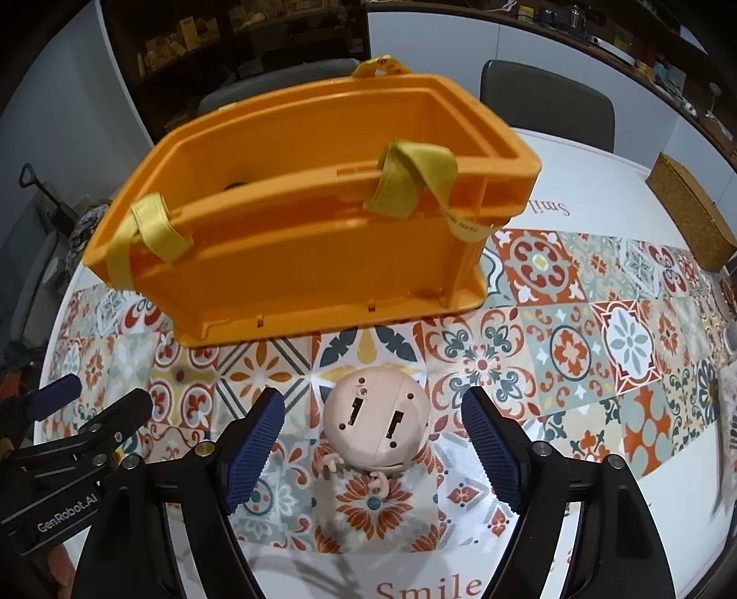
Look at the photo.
- measured depth of the spot at column 375, row 542: 6.2 in
- the spot at column 476, row 140 distance to camera: 5.9 in
- the spot at column 491, row 324 range from camera: 9.1 in
- the spot at column 246, row 286 z-depth: 7.2 in
